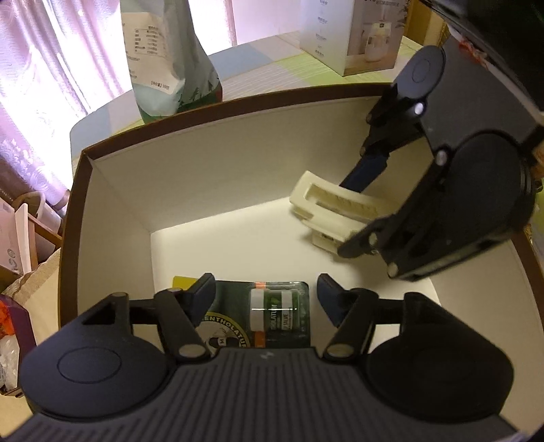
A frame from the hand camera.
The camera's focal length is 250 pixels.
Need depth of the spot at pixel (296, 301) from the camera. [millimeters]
roughly 172 mm
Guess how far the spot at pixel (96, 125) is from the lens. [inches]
roughly 12.7 in
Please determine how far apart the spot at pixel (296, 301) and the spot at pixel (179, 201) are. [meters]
roughly 0.123 m
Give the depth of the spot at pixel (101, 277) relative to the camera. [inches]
roughly 4.9 in
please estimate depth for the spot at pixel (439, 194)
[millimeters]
roughly 100 mm
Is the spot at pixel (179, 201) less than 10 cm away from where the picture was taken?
nope
